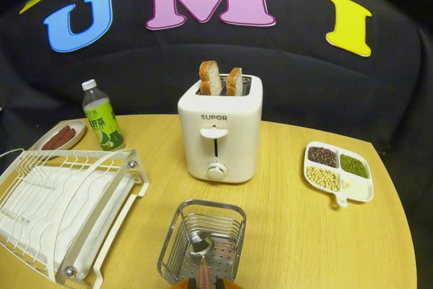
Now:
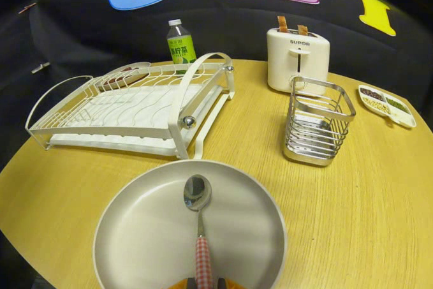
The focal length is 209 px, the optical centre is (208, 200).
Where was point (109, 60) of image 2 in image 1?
[55, 108]
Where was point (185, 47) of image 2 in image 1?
[101, 119]
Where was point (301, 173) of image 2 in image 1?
out of view
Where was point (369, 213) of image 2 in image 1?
out of view
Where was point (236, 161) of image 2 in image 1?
out of view
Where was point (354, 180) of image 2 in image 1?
out of view
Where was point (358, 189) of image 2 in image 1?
out of view
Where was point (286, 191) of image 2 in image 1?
out of view
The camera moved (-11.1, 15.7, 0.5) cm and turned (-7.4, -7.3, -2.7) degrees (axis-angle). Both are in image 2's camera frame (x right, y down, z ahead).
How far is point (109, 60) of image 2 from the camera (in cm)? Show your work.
In image 1: (55, 108)
Lens distortion: too large to triangulate
Depth ≈ 64.7 cm
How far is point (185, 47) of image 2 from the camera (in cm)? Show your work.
In image 1: (101, 119)
Lens distortion: too large to triangulate
Depth ≈ 35.2 cm
